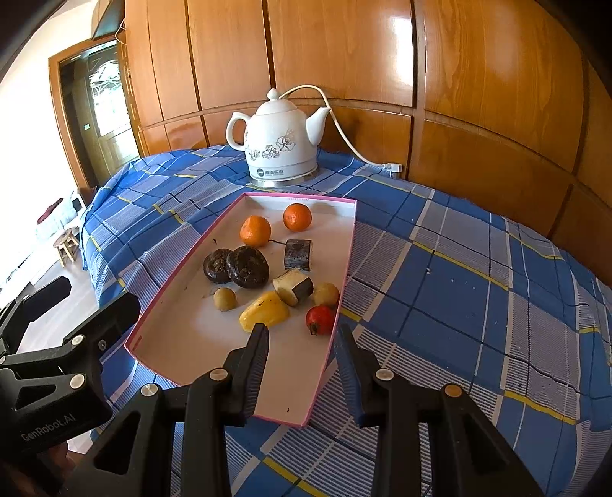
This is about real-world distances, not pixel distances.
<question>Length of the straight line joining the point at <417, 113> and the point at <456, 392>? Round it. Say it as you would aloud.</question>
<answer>fifty-one centimetres</answer>
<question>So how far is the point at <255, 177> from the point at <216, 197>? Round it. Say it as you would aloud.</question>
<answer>nine centimetres</answer>
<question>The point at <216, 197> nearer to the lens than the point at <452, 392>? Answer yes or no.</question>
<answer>no</answer>
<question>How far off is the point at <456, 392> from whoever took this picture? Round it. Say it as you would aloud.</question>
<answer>six centimetres</answer>
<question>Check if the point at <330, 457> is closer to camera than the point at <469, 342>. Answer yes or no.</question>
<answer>yes</answer>
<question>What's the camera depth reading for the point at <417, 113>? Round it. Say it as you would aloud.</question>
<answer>thirty-seven centimetres</answer>
